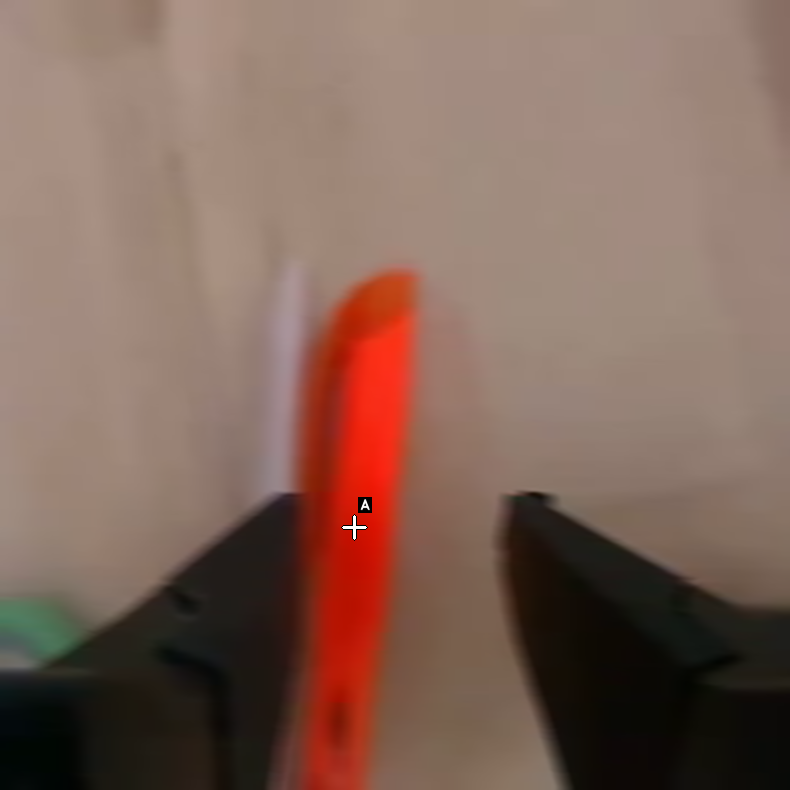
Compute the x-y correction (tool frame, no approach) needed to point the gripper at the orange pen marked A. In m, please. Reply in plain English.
Shift 0.009m to the left and 0.007m down.
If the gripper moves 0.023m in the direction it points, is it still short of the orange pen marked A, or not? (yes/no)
No.
